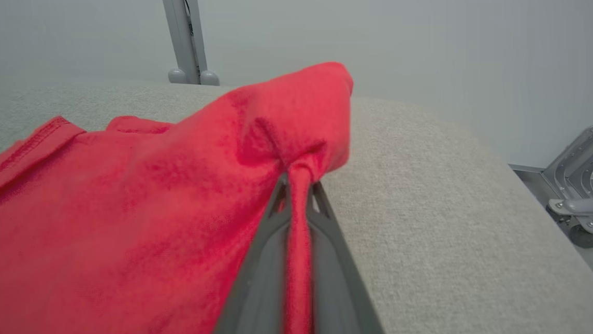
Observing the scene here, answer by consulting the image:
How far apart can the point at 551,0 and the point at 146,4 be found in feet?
2.513

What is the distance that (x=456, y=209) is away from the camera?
191 millimetres

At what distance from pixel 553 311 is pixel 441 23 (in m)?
0.514

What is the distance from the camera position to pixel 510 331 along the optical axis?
0.432 ft

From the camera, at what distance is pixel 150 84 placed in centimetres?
29.2

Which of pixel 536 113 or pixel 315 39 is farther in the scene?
pixel 536 113

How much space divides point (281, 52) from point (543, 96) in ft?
2.060

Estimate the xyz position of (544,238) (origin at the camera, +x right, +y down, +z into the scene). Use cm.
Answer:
(19.4, 5.6, 18.6)

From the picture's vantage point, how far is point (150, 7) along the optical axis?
1.547 feet

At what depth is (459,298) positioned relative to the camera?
14.2 cm

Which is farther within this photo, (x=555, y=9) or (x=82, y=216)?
(x=555, y=9)

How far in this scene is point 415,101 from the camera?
0.593 m

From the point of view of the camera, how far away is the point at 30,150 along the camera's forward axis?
6.54 inches

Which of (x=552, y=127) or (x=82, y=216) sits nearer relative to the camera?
(x=82, y=216)

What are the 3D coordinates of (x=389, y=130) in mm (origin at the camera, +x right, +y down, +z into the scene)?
(97, -39, 261)

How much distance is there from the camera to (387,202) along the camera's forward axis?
0.188m

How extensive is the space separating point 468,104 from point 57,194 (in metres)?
0.734
